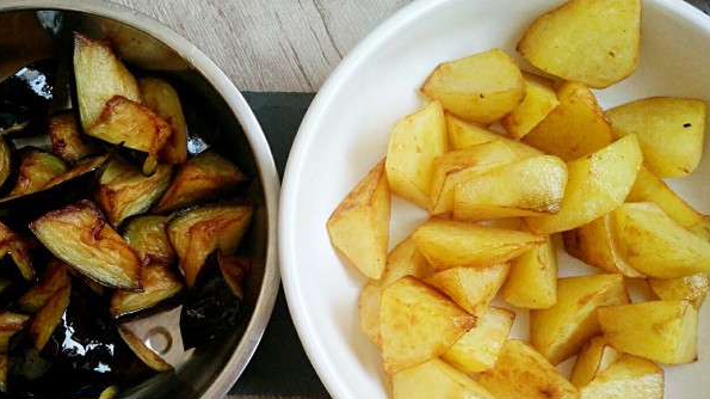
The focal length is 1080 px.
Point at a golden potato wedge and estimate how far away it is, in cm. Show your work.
Location: (470, 244)
Endpoints: (415, 243), (542, 243)
Size in the image = 542 - 415 = 127 px
Real size: about 4.6 cm
Distance = focal length * real size / size in the image = 1080 * 4.6 / 127 = 39.1 cm
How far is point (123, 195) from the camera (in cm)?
41.2
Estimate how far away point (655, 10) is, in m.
0.40
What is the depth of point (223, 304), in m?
0.41
